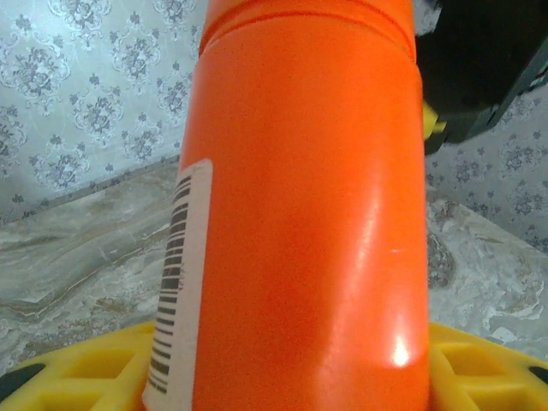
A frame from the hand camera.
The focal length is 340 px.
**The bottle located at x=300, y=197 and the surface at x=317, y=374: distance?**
~2.6 centimetres

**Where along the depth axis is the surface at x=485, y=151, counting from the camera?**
~61.2 centimetres

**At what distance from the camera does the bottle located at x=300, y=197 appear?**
~5.1 centimetres

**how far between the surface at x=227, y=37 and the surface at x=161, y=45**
~44.3 centimetres

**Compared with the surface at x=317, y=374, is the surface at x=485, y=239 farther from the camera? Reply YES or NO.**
YES

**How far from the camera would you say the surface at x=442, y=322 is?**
~41.1 centimetres

